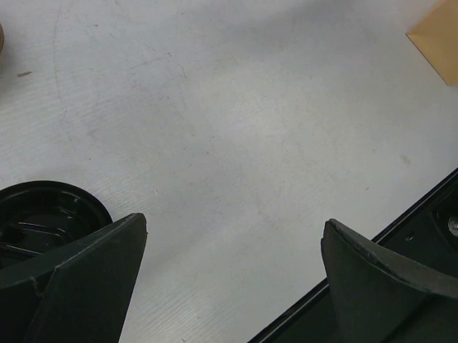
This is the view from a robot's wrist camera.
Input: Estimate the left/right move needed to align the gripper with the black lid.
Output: 15.3 cm left
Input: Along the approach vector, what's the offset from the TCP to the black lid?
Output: 5.1 cm
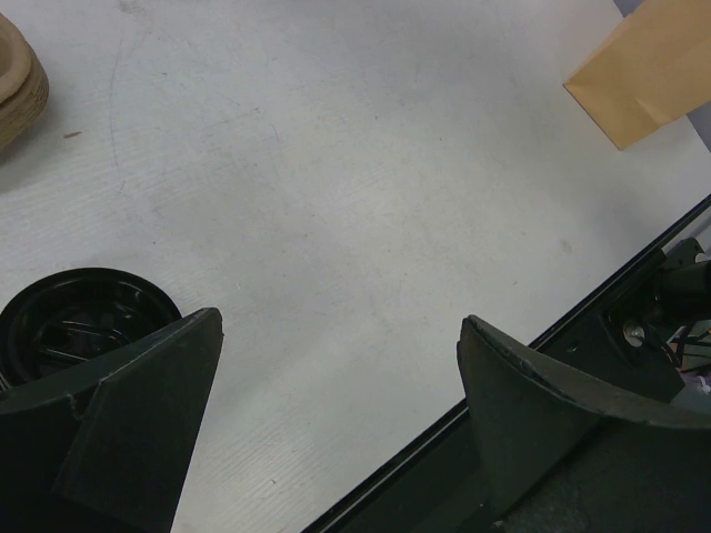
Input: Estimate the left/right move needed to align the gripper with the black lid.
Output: 15.4 cm left
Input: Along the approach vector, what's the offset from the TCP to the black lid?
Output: 5.7 cm
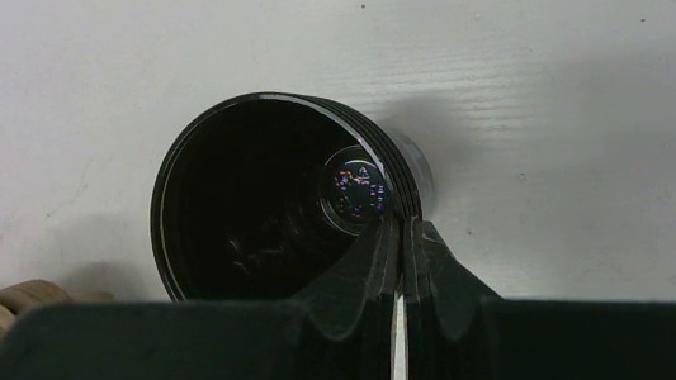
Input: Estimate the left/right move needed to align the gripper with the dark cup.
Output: 5.0 cm left
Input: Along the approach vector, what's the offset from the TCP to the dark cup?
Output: 3.5 cm
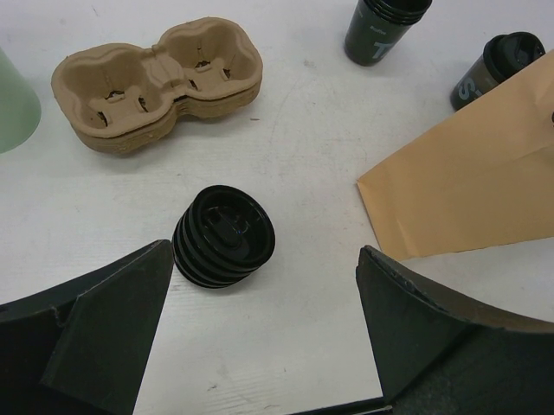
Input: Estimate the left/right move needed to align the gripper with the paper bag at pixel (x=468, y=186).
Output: 16.9 cm right
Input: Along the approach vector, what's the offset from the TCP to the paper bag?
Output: 12.2 cm
